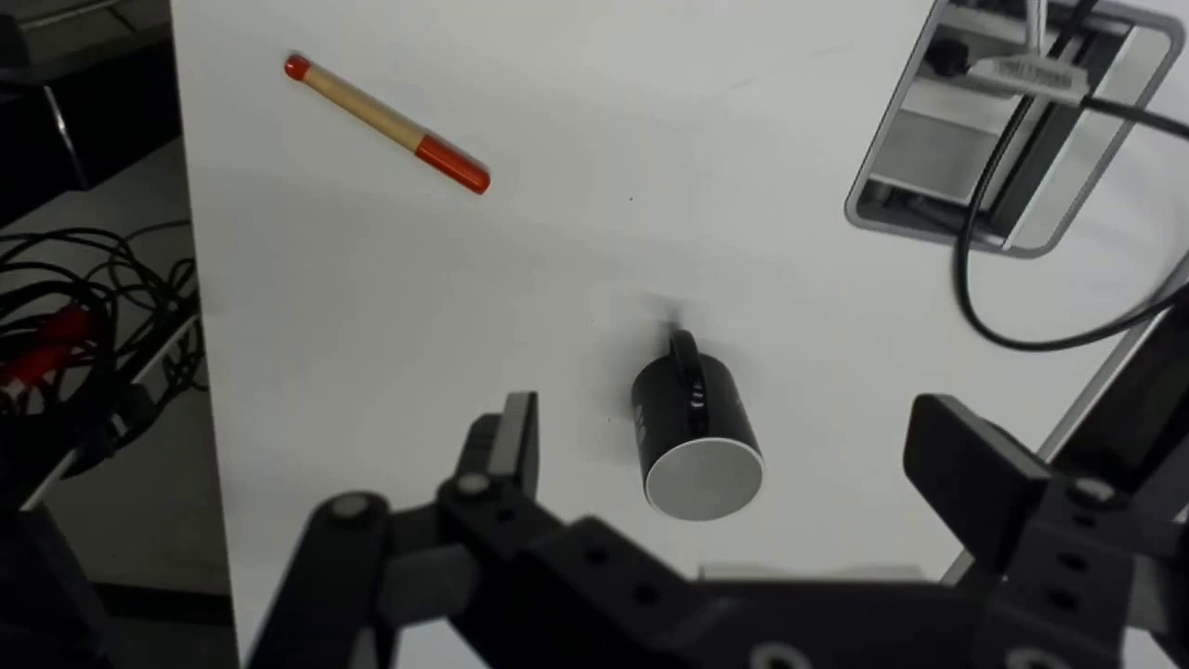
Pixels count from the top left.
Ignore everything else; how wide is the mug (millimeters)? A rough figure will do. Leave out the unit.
79

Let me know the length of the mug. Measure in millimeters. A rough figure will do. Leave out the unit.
136

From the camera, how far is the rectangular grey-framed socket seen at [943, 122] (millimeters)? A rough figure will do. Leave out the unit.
437

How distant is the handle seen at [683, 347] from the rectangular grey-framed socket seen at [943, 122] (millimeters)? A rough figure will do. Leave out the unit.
220

